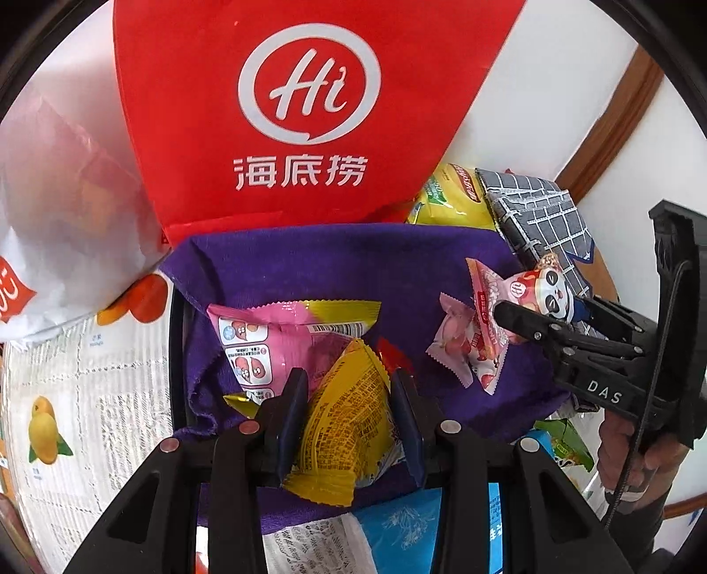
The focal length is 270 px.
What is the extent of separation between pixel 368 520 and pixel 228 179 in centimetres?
22.5

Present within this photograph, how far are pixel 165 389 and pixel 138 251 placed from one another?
0.119m

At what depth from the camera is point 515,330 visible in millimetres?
150

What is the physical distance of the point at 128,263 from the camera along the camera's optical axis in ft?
0.566

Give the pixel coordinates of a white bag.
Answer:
[66, 212]

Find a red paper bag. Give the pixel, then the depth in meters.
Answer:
[283, 111], 0.127 meters

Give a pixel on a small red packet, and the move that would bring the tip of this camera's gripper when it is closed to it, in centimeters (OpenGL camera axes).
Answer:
(396, 356), offset (3.3, 0.1, -5.6)

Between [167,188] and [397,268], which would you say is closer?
[167,188]

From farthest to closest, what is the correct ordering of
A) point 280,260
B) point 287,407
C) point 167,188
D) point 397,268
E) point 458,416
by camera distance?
point 397,268
point 280,260
point 458,416
point 167,188
point 287,407

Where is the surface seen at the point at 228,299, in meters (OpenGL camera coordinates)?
(-0.097, 0.006, -0.205)

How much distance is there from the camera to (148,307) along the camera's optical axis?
0.188 m

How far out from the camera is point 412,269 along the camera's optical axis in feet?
0.841

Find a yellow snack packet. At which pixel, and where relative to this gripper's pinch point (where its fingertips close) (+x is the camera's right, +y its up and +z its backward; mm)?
[345, 420], offset (-1, -3, 45)

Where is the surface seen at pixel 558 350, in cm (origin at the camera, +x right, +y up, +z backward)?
(10.7, -2.2, -10.7)

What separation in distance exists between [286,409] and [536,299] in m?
0.162

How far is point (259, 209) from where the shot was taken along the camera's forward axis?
0.632ft

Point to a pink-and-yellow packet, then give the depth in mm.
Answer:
(283, 336), 138 mm

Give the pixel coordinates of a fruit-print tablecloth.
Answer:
(89, 389)

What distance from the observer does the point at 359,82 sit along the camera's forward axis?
0.120 metres

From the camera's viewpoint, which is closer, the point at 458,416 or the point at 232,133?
the point at 232,133

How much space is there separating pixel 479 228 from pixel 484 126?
0.170 m

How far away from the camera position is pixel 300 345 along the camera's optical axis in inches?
5.42

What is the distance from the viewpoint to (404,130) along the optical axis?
15.7 cm
